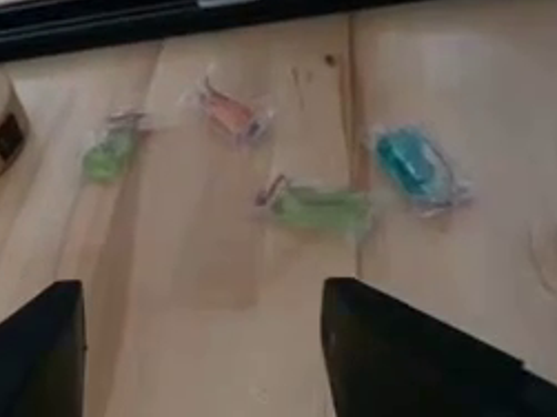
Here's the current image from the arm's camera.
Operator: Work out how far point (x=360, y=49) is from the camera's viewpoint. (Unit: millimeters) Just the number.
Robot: 497
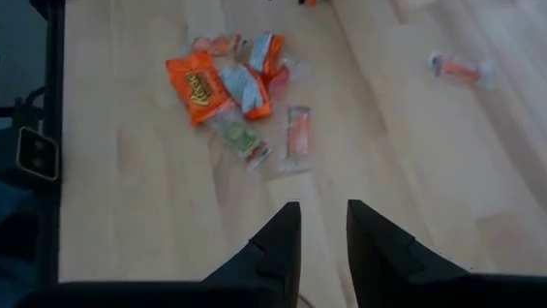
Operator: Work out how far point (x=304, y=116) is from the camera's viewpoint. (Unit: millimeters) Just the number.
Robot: 336
